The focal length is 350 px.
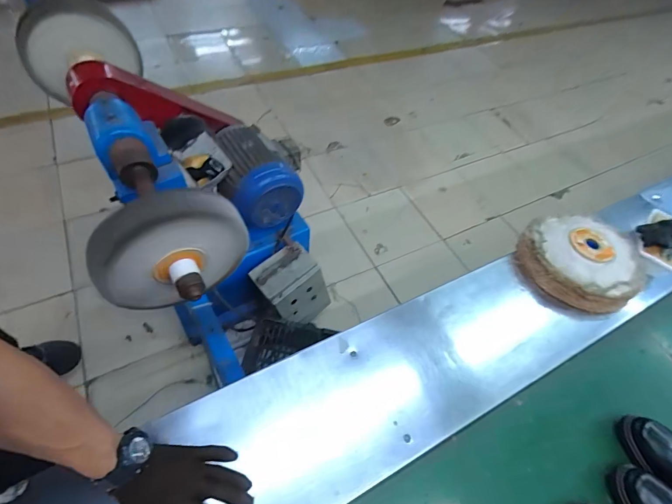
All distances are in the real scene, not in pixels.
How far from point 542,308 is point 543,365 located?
4.88 inches

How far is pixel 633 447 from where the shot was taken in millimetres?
563

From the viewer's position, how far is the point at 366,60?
2.504 metres

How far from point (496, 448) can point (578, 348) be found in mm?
257

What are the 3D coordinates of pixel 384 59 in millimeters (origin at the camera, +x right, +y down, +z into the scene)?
(342, -1363, 2461)

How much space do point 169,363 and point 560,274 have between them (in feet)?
4.189

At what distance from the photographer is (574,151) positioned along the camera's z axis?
6.367 feet

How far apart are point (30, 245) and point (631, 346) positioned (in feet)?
6.536

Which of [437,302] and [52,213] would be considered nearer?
[437,302]

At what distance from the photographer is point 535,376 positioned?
2.036 feet

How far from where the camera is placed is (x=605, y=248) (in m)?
0.712

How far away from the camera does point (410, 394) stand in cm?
58.0

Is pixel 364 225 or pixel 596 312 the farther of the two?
pixel 364 225

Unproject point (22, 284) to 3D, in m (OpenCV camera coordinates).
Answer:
(-1.218, 0.125, 1.349)

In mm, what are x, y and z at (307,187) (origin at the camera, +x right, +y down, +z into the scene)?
(-147, -333, 1785)

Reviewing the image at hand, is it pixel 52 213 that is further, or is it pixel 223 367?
pixel 52 213

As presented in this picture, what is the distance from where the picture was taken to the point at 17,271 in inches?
53.76

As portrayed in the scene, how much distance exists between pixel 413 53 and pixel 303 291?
212.1 centimetres

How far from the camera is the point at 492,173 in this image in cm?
198.1

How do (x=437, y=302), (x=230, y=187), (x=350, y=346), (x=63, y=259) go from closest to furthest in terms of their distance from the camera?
(x=350, y=346), (x=437, y=302), (x=230, y=187), (x=63, y=259)

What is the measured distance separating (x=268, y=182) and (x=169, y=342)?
31.15 inches

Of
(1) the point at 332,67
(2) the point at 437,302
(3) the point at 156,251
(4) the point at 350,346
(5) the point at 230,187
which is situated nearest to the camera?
(3) the point at 156,251

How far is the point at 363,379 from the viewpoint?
591mm
